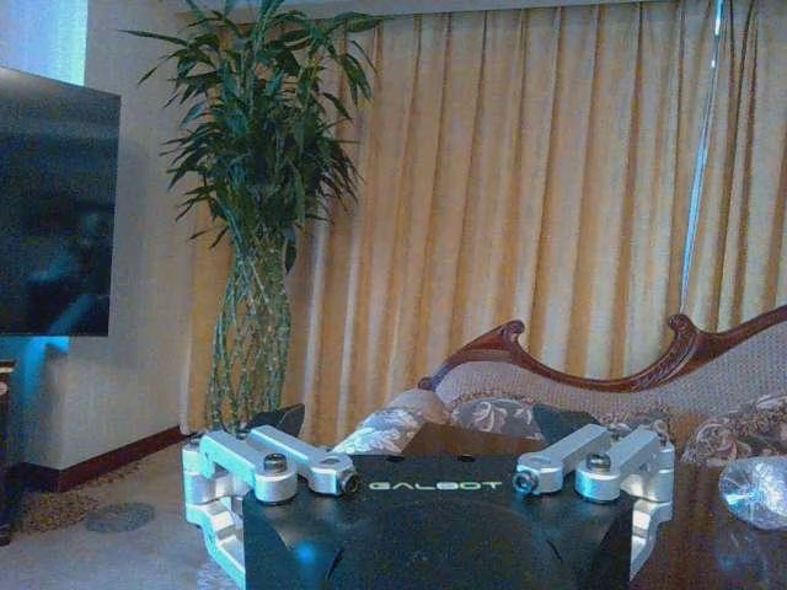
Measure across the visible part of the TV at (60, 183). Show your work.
Physical span ~ 92.9 cm
Opposite edges: (60, 82), (60, 334)
Span in the image = 334 - 82 = 252 px
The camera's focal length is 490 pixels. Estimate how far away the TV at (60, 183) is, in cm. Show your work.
Depth = focal length * physical span / span in the image = 490 * 92.9 / 252 = 180.6 cm
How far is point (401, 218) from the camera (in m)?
2.457
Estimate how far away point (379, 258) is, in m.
2.493
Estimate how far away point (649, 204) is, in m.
2.156
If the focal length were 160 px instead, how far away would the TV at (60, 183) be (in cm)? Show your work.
Depth = focal length * physical span / span in the image = 160 * 92.9 / 252 = 59.0 cm
